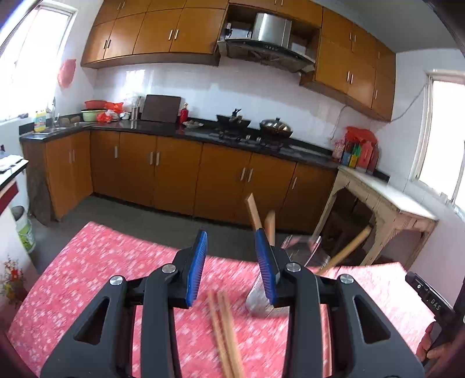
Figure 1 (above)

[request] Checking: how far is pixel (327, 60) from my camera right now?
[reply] 116cm
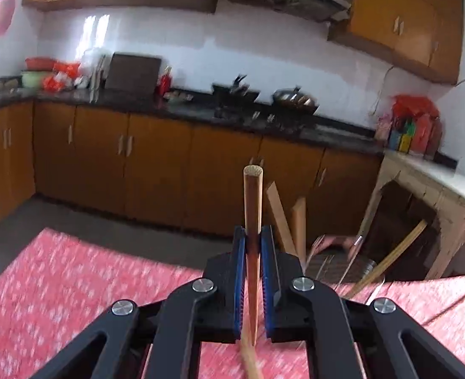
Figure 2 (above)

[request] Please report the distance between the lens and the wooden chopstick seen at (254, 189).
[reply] 10cm
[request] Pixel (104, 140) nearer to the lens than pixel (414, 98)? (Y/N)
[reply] Y
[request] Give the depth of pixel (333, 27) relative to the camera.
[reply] 155cm
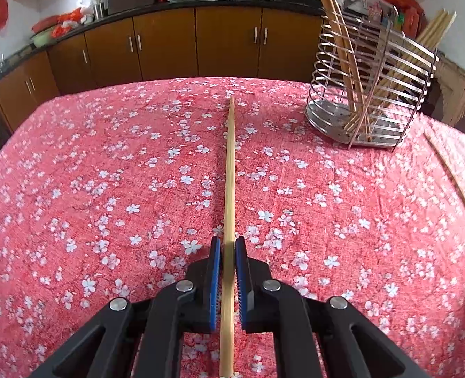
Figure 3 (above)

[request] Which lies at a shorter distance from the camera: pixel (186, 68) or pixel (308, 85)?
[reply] Pixel (308, 85)
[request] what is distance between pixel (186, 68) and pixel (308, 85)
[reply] 114cm
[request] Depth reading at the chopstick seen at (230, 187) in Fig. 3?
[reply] 15cm
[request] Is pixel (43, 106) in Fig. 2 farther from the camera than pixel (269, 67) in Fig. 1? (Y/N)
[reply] N
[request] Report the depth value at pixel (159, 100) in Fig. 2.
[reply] 160cm
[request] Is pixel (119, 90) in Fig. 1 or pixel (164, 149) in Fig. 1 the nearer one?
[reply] Pixel (164, 149) in Fig. 1
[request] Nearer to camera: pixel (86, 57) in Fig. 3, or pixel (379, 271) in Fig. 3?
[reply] Pixel (379, 271) in Fig. 3
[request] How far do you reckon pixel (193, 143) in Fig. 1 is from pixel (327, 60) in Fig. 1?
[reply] 145cm
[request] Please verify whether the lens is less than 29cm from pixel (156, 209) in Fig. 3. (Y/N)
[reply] Y
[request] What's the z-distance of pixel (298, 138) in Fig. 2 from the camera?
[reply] 140cm
